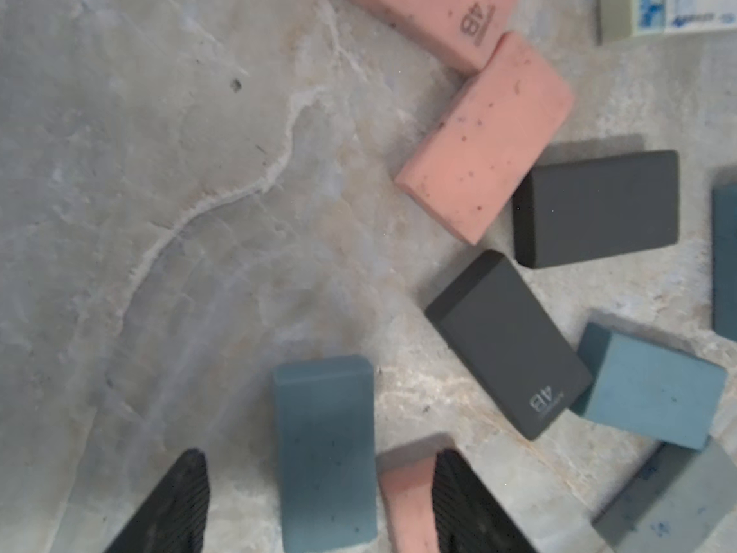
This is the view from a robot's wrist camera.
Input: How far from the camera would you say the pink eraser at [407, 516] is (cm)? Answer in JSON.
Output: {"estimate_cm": 11.3}
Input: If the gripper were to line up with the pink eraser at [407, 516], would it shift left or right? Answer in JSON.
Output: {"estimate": "right"}
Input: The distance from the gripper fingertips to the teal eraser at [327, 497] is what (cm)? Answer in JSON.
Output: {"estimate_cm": 1.9}
